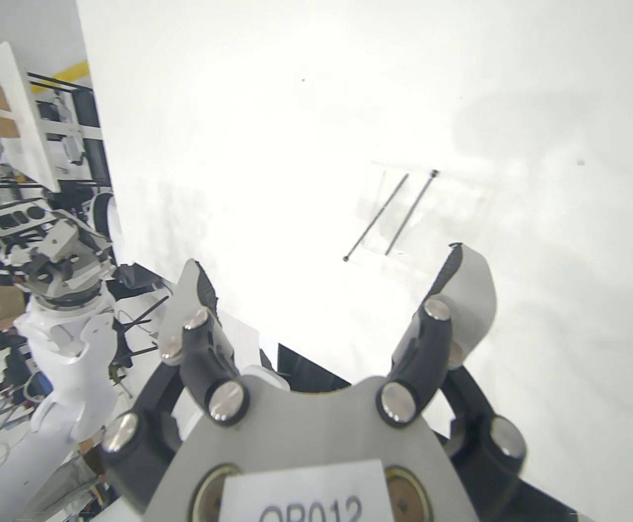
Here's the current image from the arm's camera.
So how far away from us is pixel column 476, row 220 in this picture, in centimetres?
Its depth is about 19.1 centimetres.
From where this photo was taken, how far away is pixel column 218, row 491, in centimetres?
The depth is 4.6 centimetres.
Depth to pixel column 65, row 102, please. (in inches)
I'd say 63.6 inches.
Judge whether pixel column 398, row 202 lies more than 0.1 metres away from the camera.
Yes
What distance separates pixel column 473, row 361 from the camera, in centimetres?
21.9 centimetres, roughly.
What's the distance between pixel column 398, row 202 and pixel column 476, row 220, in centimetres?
6.6 centimetres or so.
